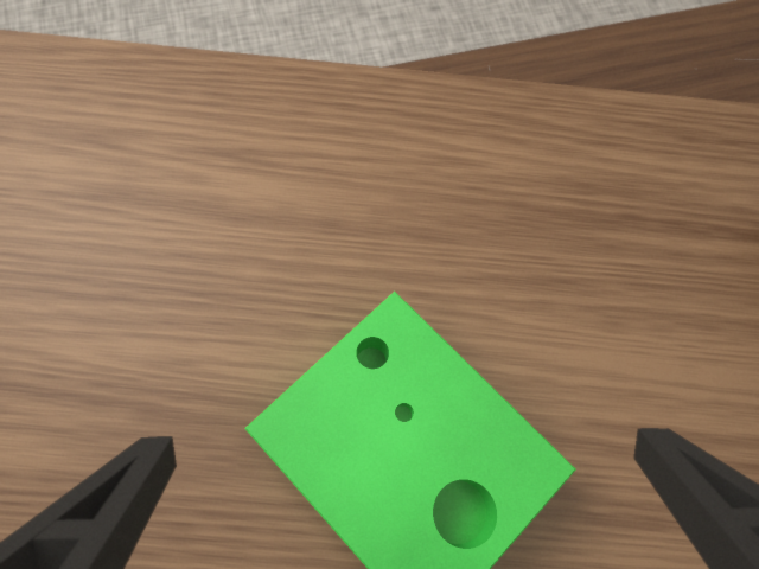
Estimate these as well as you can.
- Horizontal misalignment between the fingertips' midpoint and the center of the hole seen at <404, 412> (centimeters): 2.0
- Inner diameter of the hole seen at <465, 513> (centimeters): 2.1
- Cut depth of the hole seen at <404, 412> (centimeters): 0.8
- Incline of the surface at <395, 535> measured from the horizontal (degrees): 0
